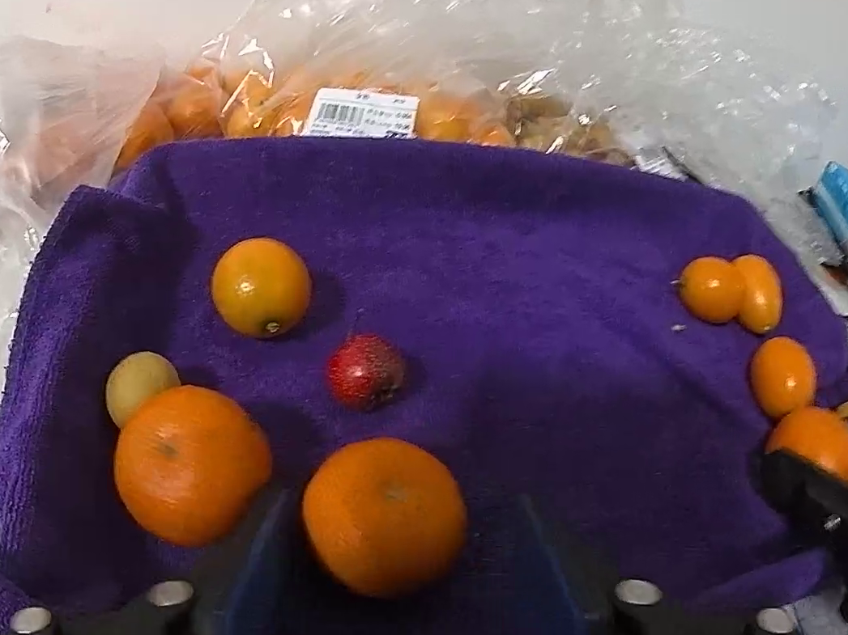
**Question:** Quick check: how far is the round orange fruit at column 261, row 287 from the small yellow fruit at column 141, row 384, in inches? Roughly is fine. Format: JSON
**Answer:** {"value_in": 2}

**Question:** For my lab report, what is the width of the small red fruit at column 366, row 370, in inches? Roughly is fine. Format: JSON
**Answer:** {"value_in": 1}

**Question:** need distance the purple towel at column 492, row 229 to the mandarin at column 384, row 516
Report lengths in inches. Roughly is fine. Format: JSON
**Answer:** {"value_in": 6}

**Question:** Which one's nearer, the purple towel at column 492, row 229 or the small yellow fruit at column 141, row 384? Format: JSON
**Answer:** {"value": "small yellow fruit"}

